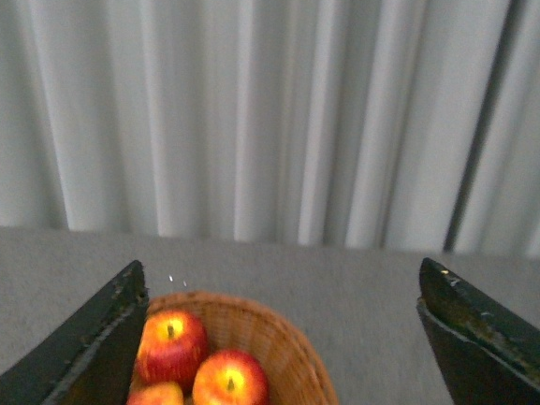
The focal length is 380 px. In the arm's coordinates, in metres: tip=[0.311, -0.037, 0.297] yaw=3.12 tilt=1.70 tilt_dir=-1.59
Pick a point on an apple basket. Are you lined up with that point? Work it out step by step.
Apple basket: at (283, 335)
Going straight down, the gripper lands: below the picture
Gap right in the picture ≈ 0.043 m
Gap up in the picture ≈ 0.195 m
Picture right, in the arm's axes = (cos(yaw), sin(yaw)) = (cos(3.12), sin(3.12)) = (-1.000, 0.022)
Picture up, in the arm's axes = (-sin(yaw), cos(yaw)) = (-0.022, -1.000)
Move = gap right × picture right + gap up × picture up = 0.043 × (-1.000, 0.022) + 0.195 × (-0.022, -1.000) = (-0.047, -0.194) m
New position = tip + move = (0.311, -0.037) + (-0.047, -0.194) = (0.264, -0.231) m
Length of the move = √((-0.047)² + (-0.194)²) = 0.200 m
Lined up (within 0.02 m)? 0.200 ≥ 0.02, so no
